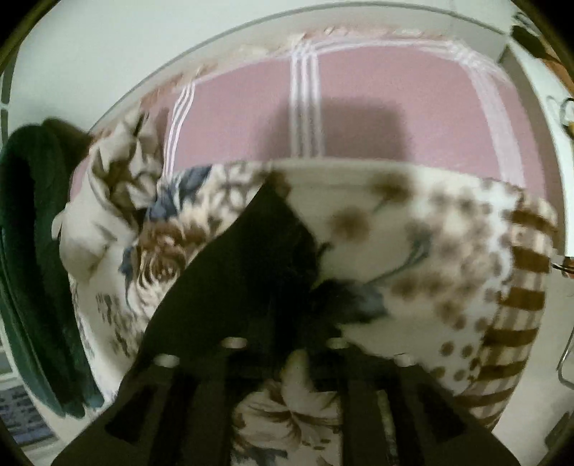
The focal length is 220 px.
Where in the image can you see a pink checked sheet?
[358,107]

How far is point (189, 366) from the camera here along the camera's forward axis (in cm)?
6.3

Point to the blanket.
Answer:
[430,251]

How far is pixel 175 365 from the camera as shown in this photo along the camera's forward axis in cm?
6.1

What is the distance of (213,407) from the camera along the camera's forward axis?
0.048 meters
